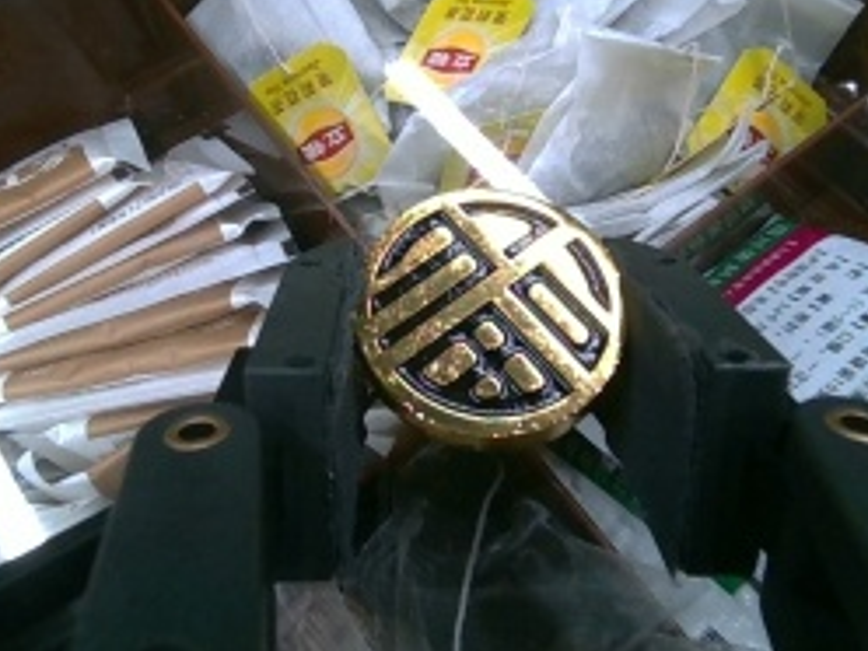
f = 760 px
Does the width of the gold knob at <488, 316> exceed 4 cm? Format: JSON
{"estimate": false}

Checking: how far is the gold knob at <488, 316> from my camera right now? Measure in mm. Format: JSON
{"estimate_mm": 87}

